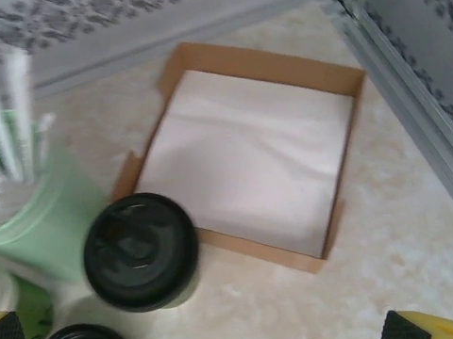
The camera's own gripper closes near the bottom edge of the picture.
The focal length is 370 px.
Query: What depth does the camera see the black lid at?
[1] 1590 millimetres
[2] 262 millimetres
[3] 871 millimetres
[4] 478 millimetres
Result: 2
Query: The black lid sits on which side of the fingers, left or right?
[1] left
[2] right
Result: 1
